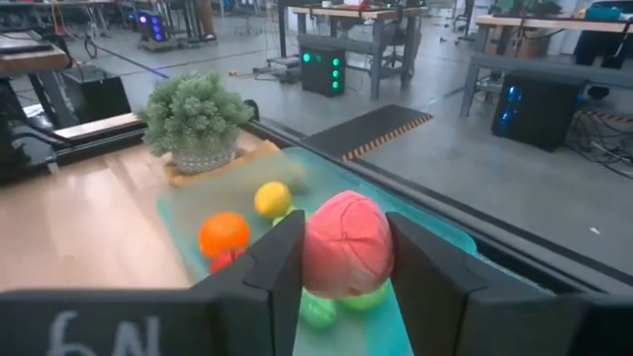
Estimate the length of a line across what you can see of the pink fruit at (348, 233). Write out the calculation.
True size: about 3.3 cm
Edge pixels: (348, 190), (348, 296)
Size in pixels = 296 - 190 = 106 px
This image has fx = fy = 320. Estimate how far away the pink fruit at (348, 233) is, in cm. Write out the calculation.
Distance from the camera = focal length * true size / size in pixels = 320 * 3.3 / 106 = 10.0 cm
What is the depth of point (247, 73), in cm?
434.3
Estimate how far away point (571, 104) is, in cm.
240.1
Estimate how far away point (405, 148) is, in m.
2.598
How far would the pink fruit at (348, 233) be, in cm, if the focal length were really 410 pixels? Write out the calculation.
Distance from the camera = focal length * true size / size in pixels = 410 * 3.3 / 106 = 12.8 cm
